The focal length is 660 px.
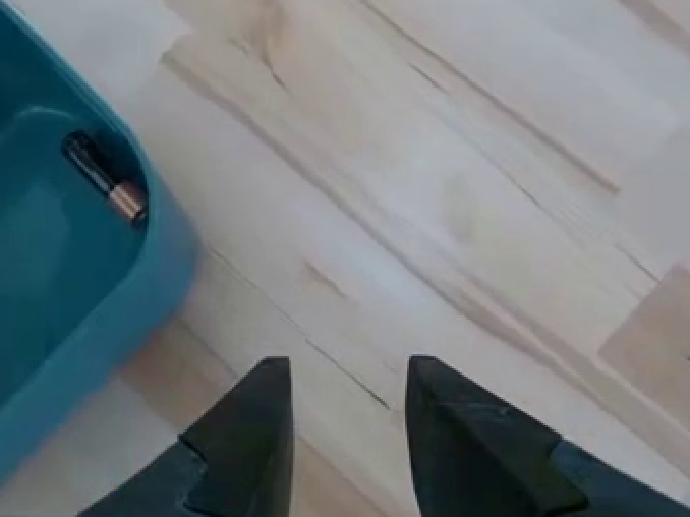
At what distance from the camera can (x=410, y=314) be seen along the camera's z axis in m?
0.256

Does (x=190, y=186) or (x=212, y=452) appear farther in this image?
(x=190, y=186)

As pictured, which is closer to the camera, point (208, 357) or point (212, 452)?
point (212, 452)

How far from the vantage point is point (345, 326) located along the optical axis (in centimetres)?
25.8

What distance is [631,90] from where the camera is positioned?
26.2 centimetres

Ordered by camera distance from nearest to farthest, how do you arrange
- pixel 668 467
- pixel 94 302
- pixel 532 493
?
pixel 532 493
pixel 668 467
pixel 94 302

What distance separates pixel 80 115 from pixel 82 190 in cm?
3.3

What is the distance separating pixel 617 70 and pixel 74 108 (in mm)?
221

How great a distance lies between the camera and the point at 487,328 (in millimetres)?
252

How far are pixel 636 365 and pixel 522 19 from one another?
140 mm

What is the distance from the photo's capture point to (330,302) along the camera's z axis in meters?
0.260

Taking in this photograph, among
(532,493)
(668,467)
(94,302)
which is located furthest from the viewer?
(94,302)

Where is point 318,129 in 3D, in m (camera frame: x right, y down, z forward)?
(-0.012, -0.053, 0.273)

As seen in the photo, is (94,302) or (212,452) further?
(94,302)

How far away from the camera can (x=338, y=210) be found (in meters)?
0.266

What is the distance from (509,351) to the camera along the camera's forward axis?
249mm

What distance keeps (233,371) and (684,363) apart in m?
0.164

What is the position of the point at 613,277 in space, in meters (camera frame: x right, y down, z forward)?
(0.096, 0.007, 0.250)

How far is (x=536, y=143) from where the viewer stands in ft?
0.861

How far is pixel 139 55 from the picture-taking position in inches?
11.38

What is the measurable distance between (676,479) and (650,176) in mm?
108

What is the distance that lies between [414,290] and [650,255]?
8.5 cm

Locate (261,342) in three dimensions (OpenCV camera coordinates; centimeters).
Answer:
(-3.4, 3.4, 26.0)
